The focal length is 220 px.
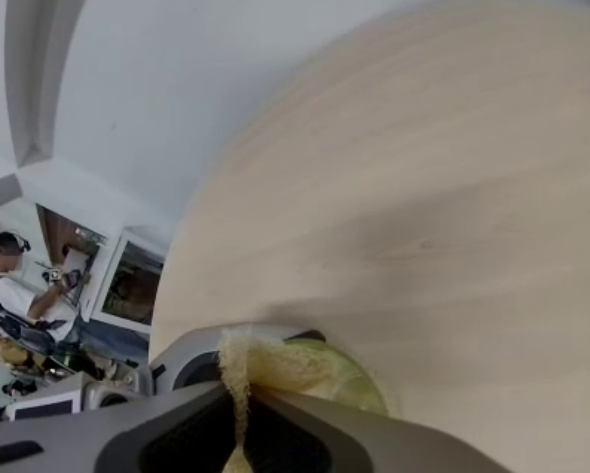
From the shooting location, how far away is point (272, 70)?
518 mm

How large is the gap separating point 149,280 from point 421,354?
2221mm

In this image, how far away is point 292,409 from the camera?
0.235ft

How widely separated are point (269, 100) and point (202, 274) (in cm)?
45.2

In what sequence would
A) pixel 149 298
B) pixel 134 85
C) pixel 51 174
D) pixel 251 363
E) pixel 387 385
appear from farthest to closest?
pixel 149 298
pixel 51 174
pixel 134 85
pixel 387 385
pixel 251 363

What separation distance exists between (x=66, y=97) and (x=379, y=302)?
3.510ft

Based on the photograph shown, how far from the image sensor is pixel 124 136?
66.9cm

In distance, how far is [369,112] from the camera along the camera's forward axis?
0.941ft

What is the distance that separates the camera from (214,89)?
0.555m

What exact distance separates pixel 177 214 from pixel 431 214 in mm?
1162

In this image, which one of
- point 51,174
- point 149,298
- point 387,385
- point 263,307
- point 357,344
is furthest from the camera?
point 149,298

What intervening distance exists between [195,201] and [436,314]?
19.80 inches

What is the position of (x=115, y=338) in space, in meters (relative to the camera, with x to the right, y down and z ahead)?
(-0.941, 0.537, 0.874)

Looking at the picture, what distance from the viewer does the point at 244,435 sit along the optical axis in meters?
0.082

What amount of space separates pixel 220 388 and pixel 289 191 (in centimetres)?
25.3

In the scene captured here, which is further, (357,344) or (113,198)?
(113,198)

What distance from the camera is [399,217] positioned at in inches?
7.76

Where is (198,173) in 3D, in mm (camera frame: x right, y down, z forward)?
(-376, -262, 837)

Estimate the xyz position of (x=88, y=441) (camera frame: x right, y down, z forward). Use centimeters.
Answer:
(-5.2, 5.4, 2.9)

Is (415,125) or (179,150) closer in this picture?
(415,125)

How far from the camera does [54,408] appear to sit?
0.171ft

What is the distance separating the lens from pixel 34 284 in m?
1.857

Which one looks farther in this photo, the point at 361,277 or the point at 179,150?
the point at 179,150
